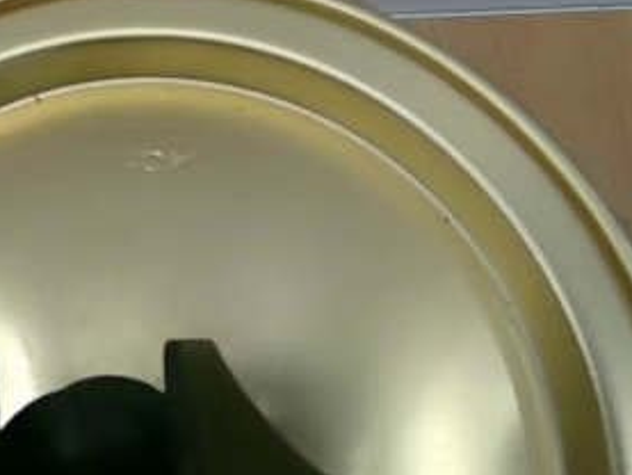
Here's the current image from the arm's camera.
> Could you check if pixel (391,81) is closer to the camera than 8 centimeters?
No
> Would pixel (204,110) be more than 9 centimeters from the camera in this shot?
Yes
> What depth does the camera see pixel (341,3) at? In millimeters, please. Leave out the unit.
139
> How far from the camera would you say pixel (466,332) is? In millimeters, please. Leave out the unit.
142
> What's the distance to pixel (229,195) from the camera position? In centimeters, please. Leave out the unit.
14.5
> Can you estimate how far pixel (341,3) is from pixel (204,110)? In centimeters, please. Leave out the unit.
2.8
